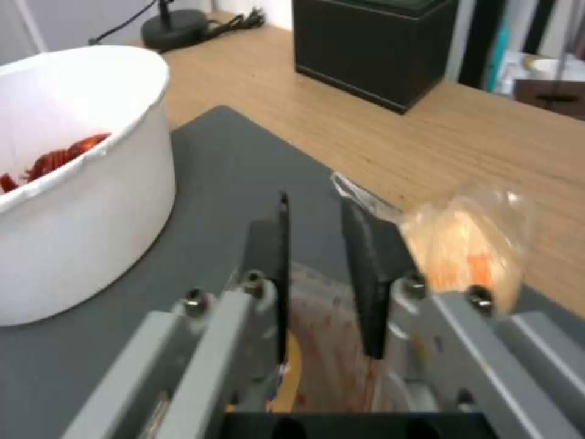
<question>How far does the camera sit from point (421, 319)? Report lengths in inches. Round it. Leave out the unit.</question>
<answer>3</answer>
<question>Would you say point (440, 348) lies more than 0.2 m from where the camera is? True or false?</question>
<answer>false</answer>
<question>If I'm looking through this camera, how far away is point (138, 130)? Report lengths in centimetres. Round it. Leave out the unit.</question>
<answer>22</answer>
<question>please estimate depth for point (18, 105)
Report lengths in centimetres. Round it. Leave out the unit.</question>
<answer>31</answer>
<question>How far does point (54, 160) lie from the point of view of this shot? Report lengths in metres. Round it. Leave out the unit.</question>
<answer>0.32</answer>
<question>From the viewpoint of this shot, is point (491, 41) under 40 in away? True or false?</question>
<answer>true</answer>
